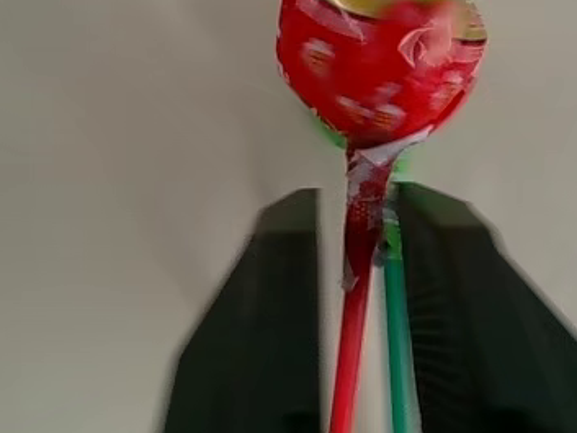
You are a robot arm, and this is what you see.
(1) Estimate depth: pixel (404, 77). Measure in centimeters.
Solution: 8.2 centimeters.
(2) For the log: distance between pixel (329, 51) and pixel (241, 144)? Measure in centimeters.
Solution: 2.9 centimeters.
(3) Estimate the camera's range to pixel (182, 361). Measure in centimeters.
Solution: 7.0 centimeters.
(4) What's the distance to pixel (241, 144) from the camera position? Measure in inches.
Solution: 4.3 inches.
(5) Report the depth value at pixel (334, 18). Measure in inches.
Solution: 3.2 inches.
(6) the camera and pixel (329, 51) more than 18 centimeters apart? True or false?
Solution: False.
